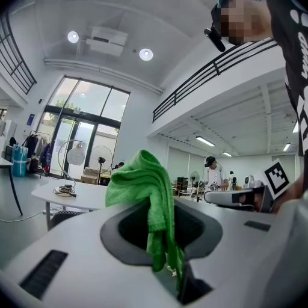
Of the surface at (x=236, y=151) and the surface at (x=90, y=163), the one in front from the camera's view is the surface at (x=90, y=163).
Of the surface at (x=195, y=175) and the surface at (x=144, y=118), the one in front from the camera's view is the surface at (x=144, y=118).
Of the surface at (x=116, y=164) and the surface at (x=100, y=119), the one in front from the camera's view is the surface at (x=116, y=164).
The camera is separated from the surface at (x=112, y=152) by 3.70 m.
